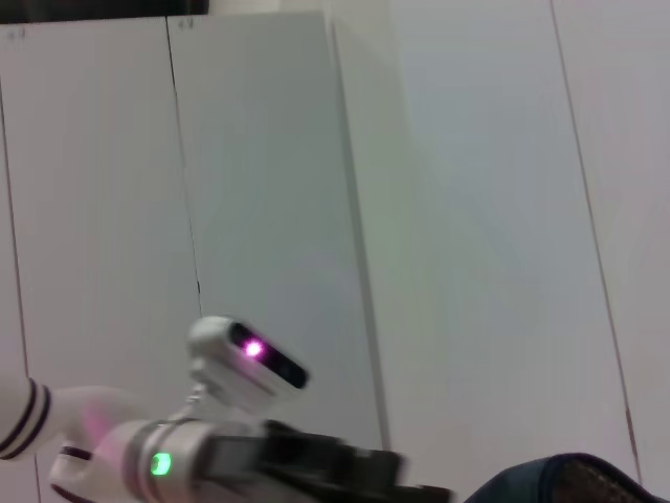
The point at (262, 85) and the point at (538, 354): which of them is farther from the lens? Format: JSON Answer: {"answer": "point at (262, 85)"}
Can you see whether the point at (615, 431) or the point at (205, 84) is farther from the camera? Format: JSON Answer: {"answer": "point at (205, 84)"}
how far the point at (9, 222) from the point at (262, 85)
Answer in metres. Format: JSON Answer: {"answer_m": 0.70}
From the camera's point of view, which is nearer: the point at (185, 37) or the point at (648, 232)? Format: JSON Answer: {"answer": "point at (648, 232)"}
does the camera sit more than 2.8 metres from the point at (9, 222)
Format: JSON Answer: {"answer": false}
